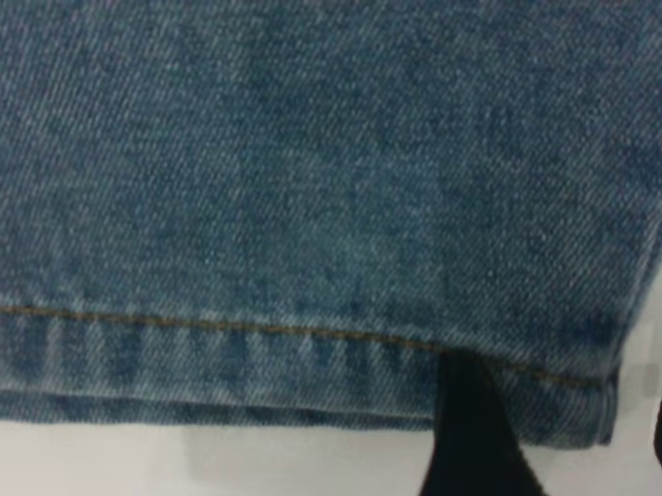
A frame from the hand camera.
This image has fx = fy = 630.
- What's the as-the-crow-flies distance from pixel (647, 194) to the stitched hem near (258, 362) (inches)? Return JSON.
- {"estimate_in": 3.1}
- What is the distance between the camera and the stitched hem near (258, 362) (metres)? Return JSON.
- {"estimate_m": 0.126}
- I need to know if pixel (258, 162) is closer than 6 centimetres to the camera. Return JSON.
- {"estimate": false}
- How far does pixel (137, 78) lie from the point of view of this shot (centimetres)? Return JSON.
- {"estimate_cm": 11.4}
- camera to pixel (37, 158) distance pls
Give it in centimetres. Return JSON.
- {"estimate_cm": 11.7}
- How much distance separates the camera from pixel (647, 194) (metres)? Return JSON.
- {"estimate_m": 0.113}
